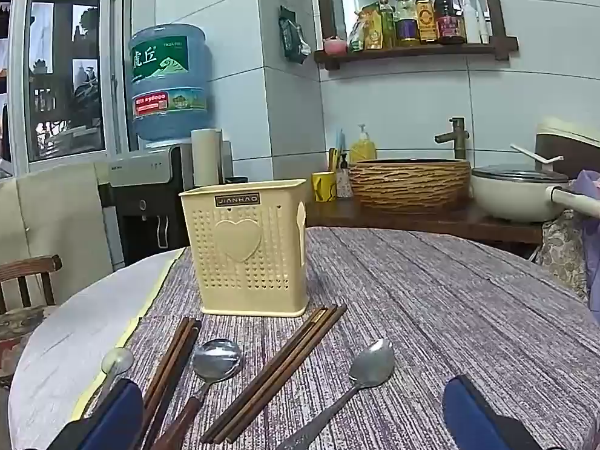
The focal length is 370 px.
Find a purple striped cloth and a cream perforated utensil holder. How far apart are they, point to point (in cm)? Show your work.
Purple striped cloth: pixel (412, 305), depth ≈ 43.7 cm
Cream perforated utensil holder: pixel (245, 251), depth ≈ 41.8 cm
Gap across the image ≈ 20.9 cm
Depth gap = 43.7 - 41.8 = 1.9 cm
Distance = √(gap across the image² + depth gap²) = √(20.9² + 1.9²) = 21.0 cm
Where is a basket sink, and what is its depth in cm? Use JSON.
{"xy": [408, 180], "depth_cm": 91.6}
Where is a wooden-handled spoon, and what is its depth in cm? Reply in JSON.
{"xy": [194, 403], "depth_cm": 28.4}
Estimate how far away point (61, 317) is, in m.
0.472
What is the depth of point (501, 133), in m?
1.082
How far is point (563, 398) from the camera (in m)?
0.231
